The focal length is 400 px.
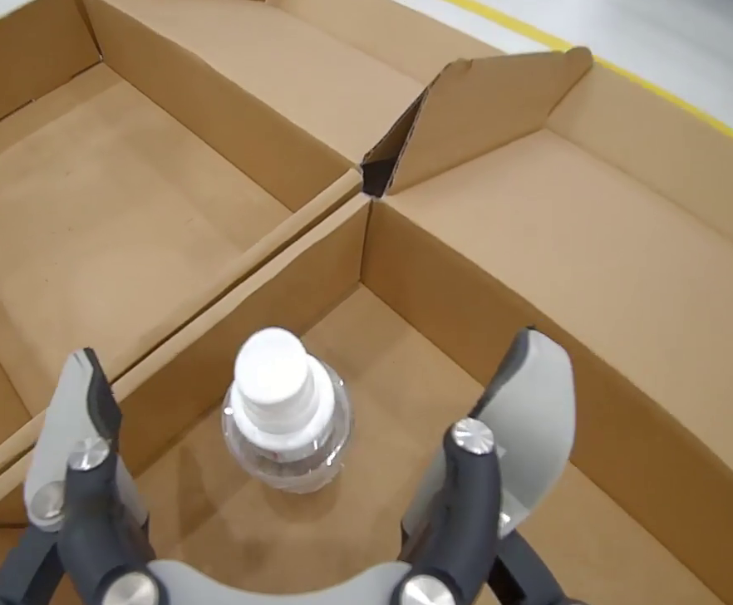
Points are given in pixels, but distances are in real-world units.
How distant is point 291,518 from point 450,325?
123 mm

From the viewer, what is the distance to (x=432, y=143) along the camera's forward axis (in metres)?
0.198

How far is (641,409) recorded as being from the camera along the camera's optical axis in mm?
158

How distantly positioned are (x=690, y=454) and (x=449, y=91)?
174 millimetres

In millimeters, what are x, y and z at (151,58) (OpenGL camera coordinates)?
(-154, 177, -270)

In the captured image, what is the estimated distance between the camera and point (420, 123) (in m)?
0.182

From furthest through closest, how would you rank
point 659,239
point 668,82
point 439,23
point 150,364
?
point 668,82, point 439,23, point 659,239, point 150,364

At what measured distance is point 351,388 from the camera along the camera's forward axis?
0.693 feet

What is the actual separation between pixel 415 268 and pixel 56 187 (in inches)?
10.55

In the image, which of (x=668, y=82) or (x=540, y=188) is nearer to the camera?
(x=540, y=188)

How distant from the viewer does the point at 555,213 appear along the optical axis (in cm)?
22.7

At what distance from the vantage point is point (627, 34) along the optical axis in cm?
147.9

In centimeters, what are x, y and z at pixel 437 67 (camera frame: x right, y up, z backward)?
(6.0, 20.2, -36.2)

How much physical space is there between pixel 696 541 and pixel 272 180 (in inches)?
11.30

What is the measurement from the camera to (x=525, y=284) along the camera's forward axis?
0.174m

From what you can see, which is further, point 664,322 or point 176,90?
point 176,90

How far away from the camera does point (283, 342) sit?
7.5 centimetres

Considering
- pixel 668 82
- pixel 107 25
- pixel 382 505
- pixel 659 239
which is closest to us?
pixel 382 505

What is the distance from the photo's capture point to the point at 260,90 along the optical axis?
224 mm

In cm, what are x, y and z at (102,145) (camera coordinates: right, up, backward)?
(-20.5, 12.5, -28.4)

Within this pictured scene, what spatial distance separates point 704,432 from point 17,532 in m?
0.265

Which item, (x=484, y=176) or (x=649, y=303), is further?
(x=484, y=176)
